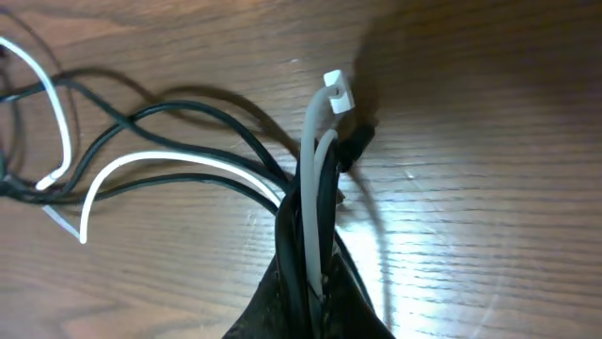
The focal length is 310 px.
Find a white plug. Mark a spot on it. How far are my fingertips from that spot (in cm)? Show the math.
Where the fingertips would meet: at (297, 280), depth ≈ 9.5 cm
White plug: at (335, 79), depth ≈ 13.0 cm
Forward = object depth - fingertip depth = 13.0 - 9.5 = 3.5 cm
Right of the fingertips ≈ 1.6 cm
Down from the fingertips ≈ -7.3 cm
Total distance = sqrt(forward^2 + right^2 + down^2) = sqrt(3.5^2 + 1.6^2 + (-7.3)^2) = 8.3 cm
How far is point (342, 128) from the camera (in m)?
0.138
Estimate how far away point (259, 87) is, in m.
0.145
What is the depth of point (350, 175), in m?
0.144
